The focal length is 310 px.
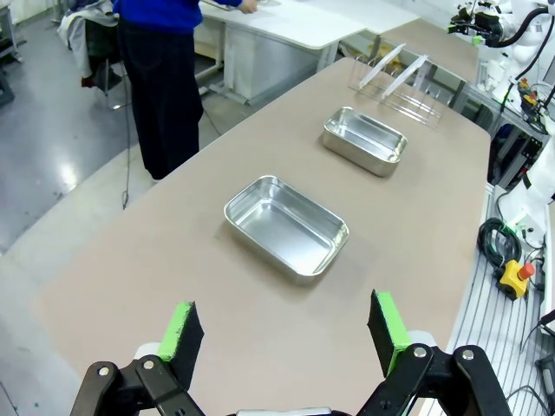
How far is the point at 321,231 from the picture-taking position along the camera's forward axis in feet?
1.790

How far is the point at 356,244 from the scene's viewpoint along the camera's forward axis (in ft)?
1.799

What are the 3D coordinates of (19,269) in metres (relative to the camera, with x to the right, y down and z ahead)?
(-1.375, 0.299, 1.250)

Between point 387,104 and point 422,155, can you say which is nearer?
point 422,155

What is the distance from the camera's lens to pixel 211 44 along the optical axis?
7.876 ft

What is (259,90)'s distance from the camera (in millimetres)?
2282

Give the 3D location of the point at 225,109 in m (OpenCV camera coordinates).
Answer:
(-0.379, -0.751, 2.187)

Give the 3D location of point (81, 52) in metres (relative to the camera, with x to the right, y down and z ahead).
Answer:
(-1.288, -1.055, 1.592)

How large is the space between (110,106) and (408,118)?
2144mm

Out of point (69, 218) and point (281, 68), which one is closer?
point (69, 218)

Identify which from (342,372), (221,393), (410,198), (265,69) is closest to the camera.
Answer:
(221,393)

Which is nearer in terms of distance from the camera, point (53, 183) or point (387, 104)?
point (387, 104)

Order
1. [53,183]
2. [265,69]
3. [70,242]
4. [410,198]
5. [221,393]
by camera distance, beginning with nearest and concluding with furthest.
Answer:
[221,393] < [410,198] < [70,242] < [53,183] < [265,69]

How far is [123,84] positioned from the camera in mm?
2268

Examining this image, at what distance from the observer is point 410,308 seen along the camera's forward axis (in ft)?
1.584

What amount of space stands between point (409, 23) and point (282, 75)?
1.204 meters

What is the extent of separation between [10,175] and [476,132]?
258.8cm

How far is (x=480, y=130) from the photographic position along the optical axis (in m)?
0.899

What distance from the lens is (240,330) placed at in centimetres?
42.9

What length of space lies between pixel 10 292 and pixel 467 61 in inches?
125.58

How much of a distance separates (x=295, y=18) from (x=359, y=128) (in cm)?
89.2

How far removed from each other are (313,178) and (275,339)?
0.335 metres

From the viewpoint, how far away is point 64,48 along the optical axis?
107.68 inches
